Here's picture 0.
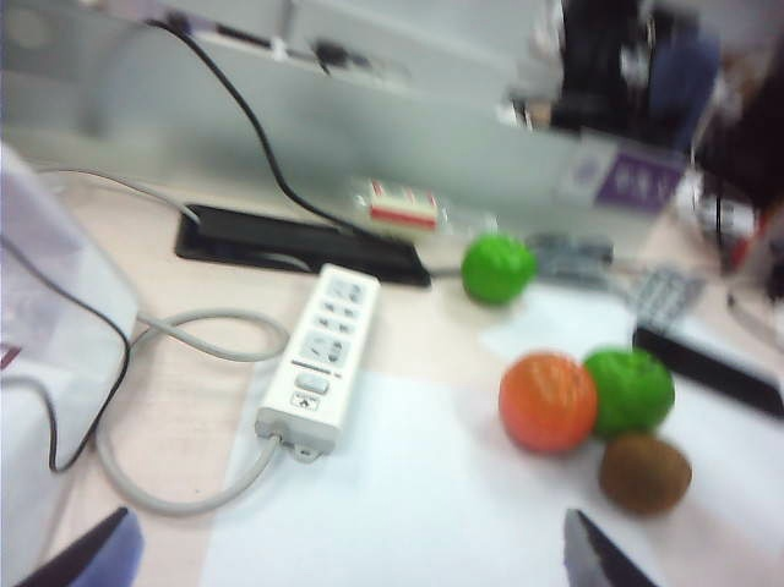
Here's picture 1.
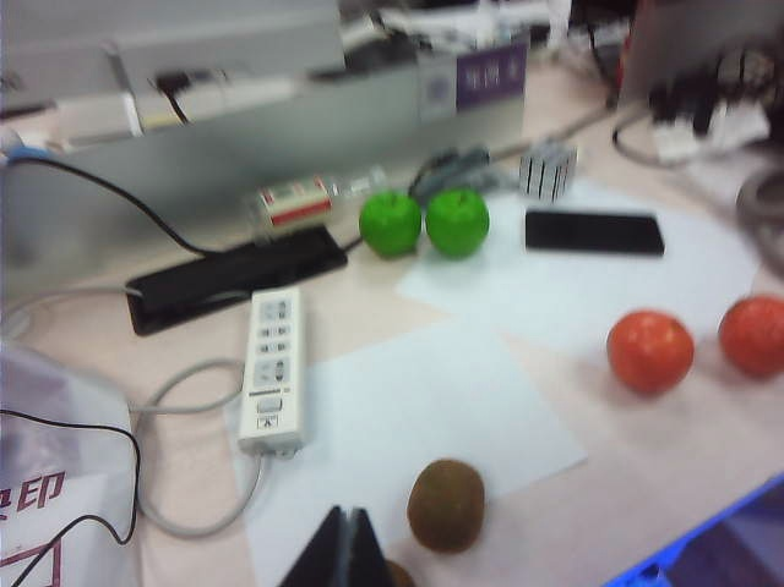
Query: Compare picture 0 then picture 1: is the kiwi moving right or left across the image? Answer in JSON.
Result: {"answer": "left"}
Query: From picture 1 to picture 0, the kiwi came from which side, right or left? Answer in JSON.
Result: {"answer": "left"}
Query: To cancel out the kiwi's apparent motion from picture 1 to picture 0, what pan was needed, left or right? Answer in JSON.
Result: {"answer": "right"}
